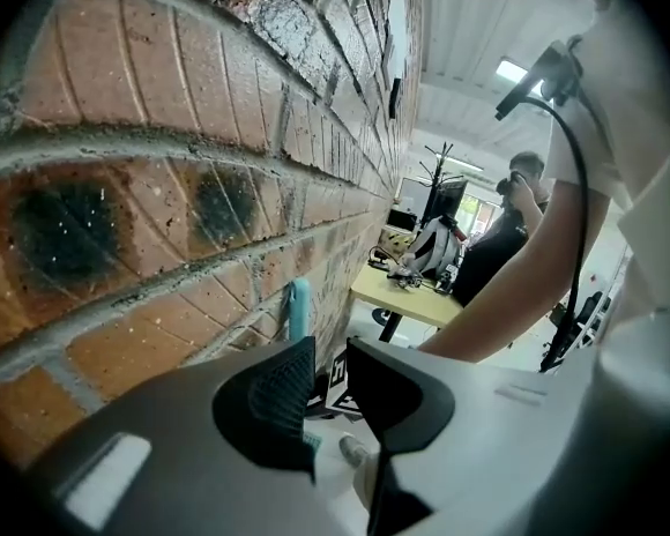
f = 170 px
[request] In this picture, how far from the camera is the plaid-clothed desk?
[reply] plaid-clothed desk not visible
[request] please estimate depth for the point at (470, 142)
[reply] 2477 millimeters
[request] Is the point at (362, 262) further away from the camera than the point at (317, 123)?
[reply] yes
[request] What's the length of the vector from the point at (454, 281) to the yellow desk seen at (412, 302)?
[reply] 356 millimeters
